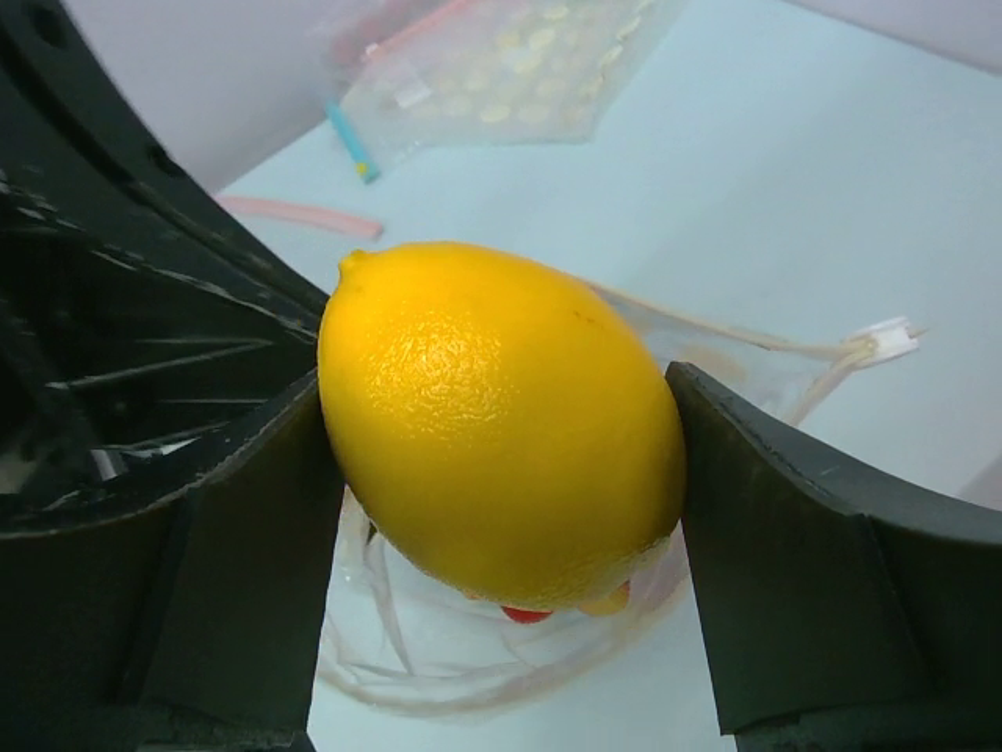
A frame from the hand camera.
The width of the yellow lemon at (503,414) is 7cm.
